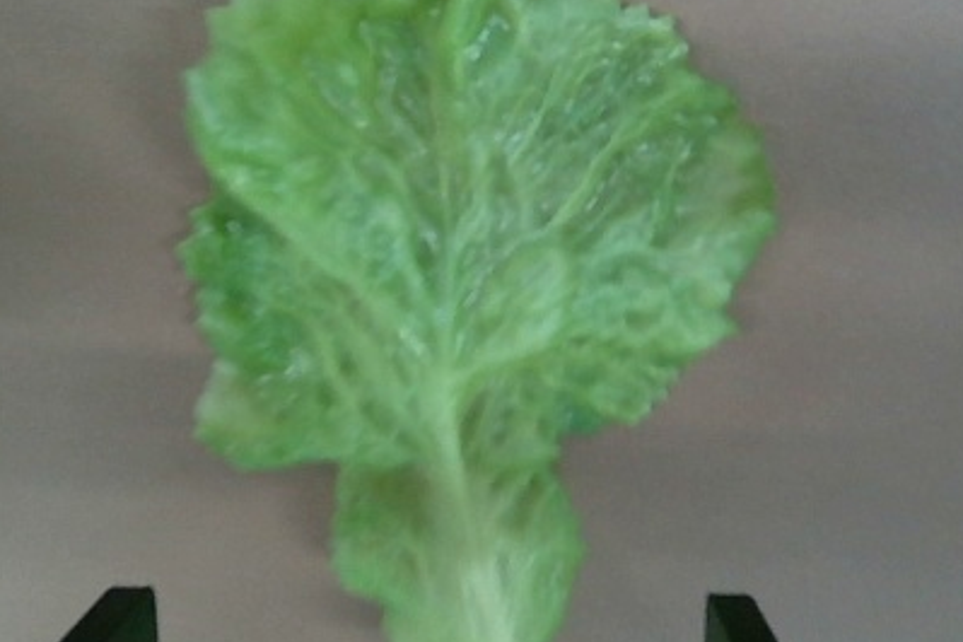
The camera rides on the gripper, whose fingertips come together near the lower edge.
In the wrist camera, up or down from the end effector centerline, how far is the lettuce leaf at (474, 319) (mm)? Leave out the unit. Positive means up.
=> 49
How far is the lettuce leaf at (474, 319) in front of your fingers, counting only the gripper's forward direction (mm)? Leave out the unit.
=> 21
